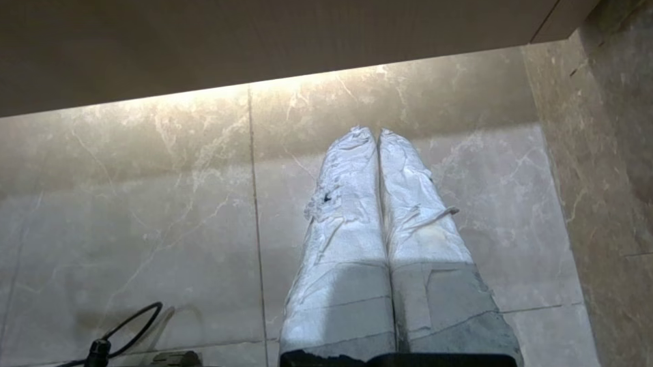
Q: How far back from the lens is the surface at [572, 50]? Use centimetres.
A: 69 cm
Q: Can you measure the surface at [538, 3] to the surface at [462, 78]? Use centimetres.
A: 33 cm
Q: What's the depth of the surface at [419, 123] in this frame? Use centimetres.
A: 88 cm
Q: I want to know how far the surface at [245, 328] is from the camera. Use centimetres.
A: 83 cm
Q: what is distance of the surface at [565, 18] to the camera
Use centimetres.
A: 61 cm
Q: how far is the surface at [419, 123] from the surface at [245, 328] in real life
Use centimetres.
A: 52 cm
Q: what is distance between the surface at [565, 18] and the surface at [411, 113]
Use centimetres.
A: 34 cm
